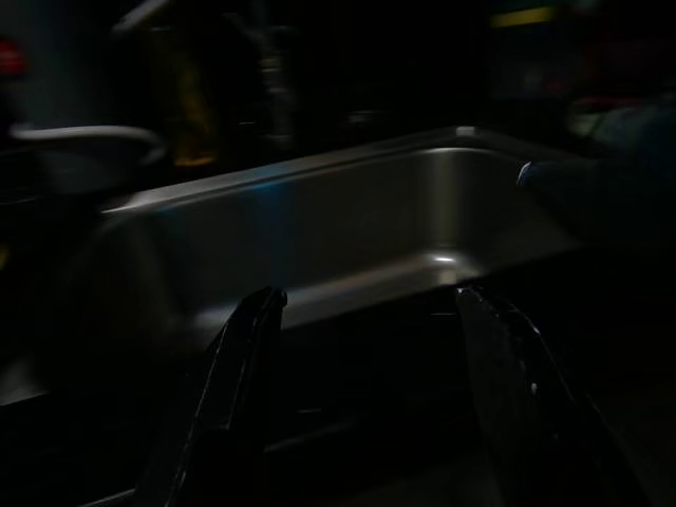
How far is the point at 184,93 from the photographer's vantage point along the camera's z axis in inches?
20.15

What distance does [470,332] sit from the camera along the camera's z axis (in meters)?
0.098

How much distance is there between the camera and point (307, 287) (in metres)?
0.592

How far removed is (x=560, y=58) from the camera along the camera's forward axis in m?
0.583

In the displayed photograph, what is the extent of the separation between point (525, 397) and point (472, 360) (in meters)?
0.026

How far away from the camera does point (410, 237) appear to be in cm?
59.9

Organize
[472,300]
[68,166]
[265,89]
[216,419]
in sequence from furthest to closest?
[265,89] > [68,166] > [472,300] > [216,419]

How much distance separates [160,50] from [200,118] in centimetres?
8.4

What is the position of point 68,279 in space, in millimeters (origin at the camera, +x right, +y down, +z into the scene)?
(-250, 27, 395)

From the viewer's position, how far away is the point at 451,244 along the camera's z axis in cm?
60.1

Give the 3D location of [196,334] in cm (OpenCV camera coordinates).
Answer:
(-18.2, 10.6, 54.7)

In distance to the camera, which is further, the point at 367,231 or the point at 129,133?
the point at 367,231

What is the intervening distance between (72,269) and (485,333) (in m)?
0.429

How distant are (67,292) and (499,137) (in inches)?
19.95

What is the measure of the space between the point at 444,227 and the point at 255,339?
0.545 meters

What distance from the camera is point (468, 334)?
10.0cm

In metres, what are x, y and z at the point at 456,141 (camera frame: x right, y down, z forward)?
(0.154, -0.144, 0.567)

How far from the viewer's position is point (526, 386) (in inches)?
2.77

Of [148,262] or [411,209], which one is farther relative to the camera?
[411,209]

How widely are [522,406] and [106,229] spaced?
1.680 ft

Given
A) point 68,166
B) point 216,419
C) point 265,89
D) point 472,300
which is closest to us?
point 216,419

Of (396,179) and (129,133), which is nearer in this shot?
(129,133)

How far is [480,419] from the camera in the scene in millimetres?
92
